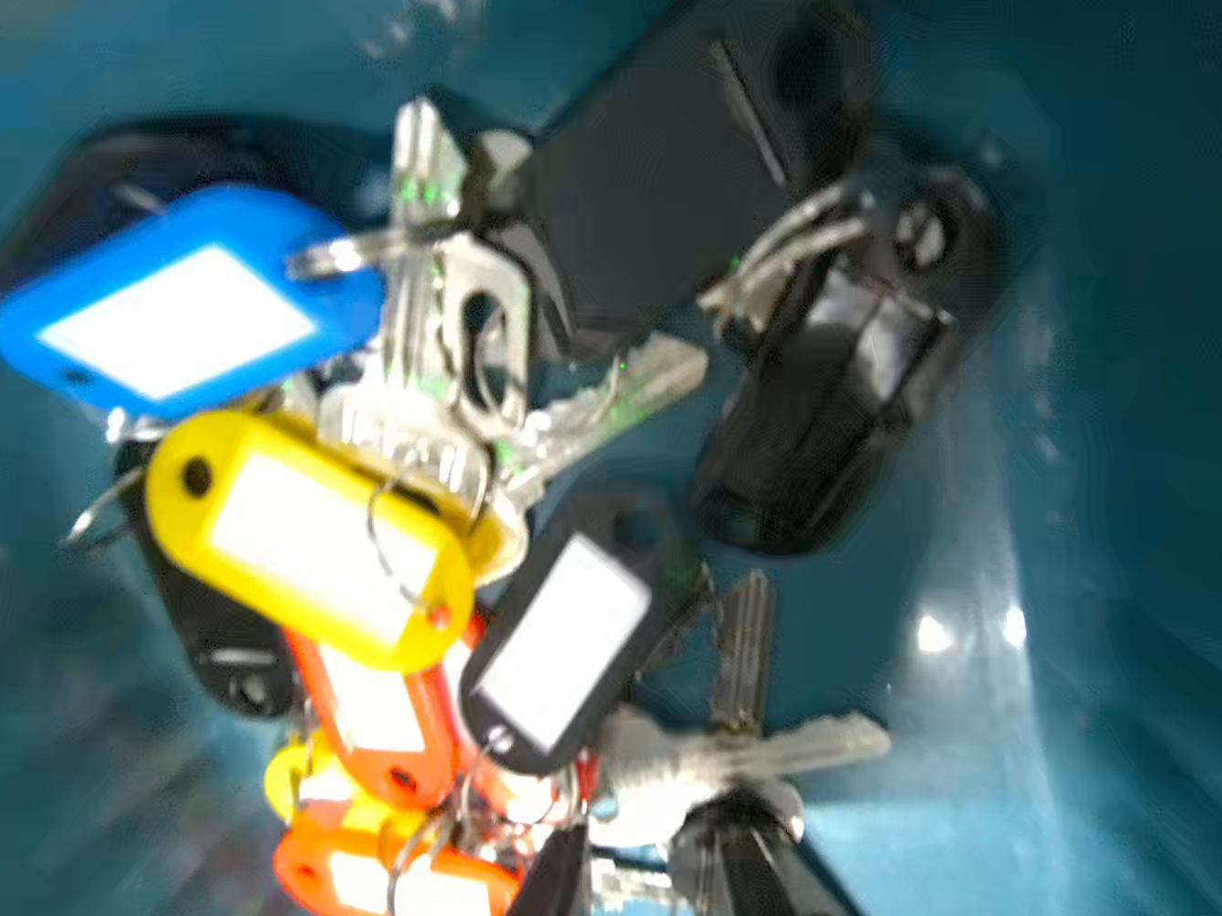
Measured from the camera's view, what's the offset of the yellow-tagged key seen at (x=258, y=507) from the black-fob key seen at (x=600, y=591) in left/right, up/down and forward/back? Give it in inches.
left by 1.8, then up by 0.4, then back by 0.1
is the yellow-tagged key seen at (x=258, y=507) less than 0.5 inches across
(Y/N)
N.
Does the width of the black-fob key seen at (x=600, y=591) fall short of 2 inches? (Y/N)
Y.
